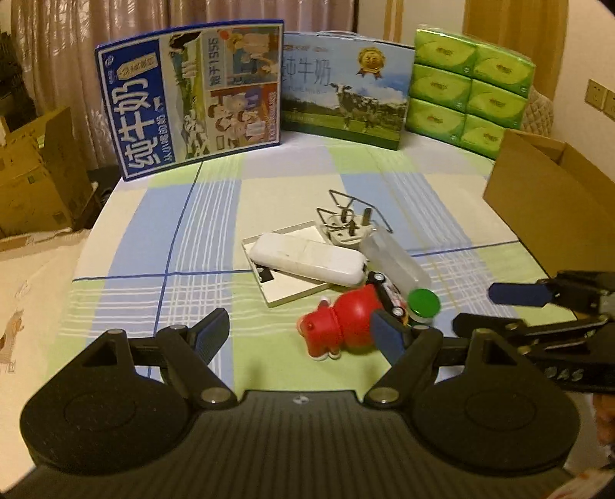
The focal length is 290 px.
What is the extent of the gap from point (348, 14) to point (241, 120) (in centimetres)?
112.8

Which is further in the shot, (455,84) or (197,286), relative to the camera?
(455,84)

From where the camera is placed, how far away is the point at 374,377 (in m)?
0.203

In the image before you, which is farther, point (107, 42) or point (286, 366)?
point (107, 42)

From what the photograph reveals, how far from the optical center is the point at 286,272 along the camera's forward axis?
11.04 inches

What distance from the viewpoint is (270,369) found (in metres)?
0.207

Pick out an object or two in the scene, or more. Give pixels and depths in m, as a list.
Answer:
- checked bedspread (185, 246): 0.303 m
- flat white tray (292, 286): 0.268 m

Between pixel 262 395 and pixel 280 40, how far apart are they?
45.3cm

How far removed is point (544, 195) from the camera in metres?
0.267

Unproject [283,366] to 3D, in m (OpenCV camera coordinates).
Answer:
(-0.013, 0.095, 0.209)

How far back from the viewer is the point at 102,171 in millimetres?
1278

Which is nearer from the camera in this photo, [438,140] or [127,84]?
[127,84]

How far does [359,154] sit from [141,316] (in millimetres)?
412

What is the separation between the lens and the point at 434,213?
0.363 metres

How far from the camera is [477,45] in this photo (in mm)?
380

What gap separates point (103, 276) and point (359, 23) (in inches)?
55.93

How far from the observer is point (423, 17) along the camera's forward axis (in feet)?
2.030

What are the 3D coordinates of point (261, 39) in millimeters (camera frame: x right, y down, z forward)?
(-58, -302, 343)
